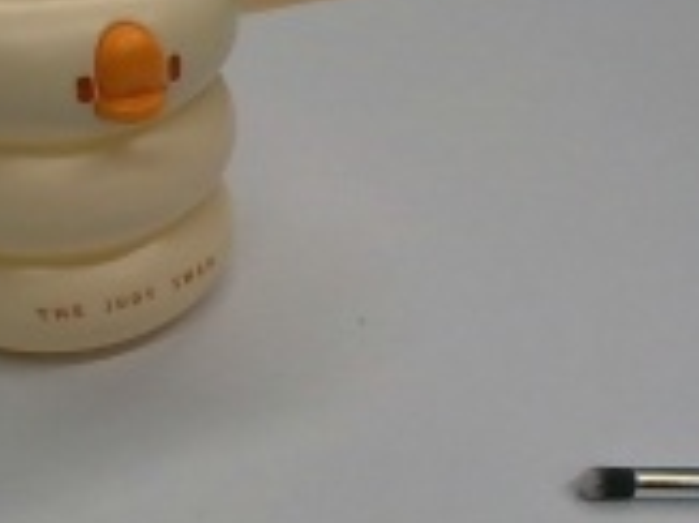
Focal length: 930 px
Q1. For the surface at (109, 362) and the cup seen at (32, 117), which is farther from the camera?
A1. In terms of distance to the camera, between the surface at (109, 362) and the cup seen at (32, 117) the larger belongs to the surface at (109, 362).

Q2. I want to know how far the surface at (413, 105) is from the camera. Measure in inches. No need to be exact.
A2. From the lens, the surface at (413, 105) is about 16 inches away.

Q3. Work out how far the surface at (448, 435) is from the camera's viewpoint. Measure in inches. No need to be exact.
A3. Along the camera's viewing axis, the surface at (448, 435) is 10 inches out.

